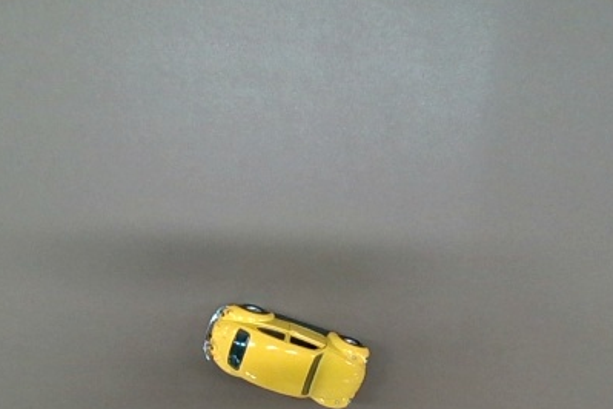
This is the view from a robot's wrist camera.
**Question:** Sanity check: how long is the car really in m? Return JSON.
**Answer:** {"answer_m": 0.107}

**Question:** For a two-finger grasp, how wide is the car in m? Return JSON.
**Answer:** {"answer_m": 0.046}

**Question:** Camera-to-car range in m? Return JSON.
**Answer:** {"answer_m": 0.374}

